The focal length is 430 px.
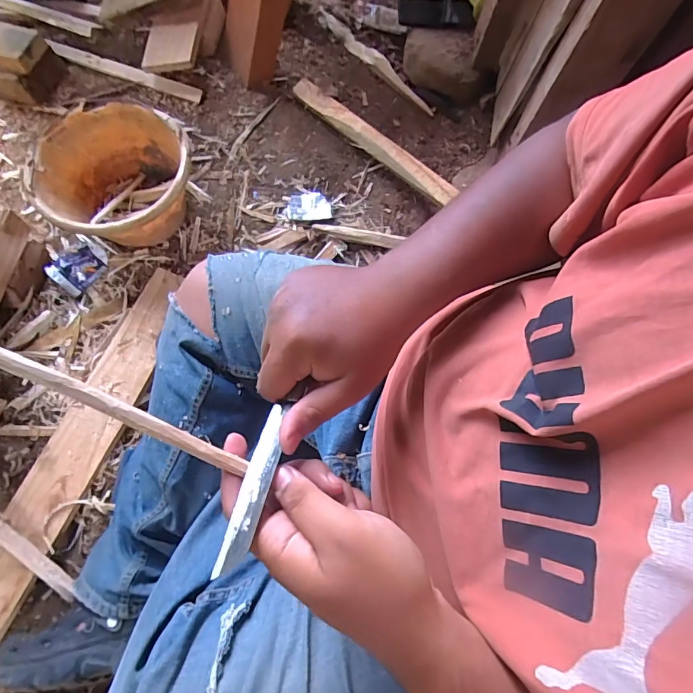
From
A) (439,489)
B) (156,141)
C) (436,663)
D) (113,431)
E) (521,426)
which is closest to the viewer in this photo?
(436,663)

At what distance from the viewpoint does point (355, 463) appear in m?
0.46

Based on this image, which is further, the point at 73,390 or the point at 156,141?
the point at 156,141

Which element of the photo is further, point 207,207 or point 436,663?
point 207,207

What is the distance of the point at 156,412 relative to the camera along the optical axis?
22.70 inches

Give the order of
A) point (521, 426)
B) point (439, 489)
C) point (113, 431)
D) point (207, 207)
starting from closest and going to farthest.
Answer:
1. point (521, 426)
2. point (439, 489)
3. point (113, 431)
4. point (207, 207)

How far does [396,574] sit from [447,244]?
22.8 centimetres

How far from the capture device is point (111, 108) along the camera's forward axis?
2.530 ft

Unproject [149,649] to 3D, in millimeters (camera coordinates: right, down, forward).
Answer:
(-186, 287, 408)

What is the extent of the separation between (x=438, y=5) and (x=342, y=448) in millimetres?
1030

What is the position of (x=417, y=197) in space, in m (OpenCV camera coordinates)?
(0.143, -0.298, 0.864)

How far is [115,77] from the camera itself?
96.3 centimetres

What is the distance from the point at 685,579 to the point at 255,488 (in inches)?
8.63

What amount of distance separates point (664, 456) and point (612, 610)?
0.08 metres

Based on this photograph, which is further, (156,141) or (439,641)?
(156,141)

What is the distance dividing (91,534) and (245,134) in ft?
2.65

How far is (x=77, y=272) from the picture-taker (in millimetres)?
787

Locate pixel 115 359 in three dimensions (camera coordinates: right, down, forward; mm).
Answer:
(-401, 22, 750)

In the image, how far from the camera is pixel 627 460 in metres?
0.23

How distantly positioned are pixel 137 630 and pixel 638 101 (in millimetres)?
636

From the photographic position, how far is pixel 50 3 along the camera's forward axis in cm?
101.2

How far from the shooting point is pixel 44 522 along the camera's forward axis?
653 mm

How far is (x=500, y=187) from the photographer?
13.98 inches
